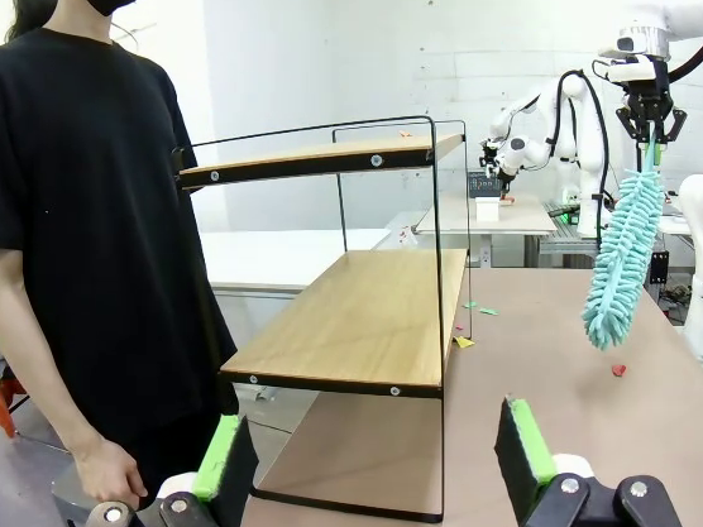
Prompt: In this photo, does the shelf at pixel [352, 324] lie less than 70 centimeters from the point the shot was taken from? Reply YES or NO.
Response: YES

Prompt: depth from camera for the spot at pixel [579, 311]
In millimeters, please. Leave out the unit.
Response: 806

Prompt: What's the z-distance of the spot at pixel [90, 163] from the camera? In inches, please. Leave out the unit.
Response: 20.5

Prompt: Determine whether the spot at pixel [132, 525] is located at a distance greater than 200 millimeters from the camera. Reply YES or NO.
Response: NO

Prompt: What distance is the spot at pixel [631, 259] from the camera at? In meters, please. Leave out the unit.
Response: 0.524

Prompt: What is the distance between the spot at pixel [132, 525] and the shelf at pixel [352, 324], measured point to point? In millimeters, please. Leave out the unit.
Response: 390

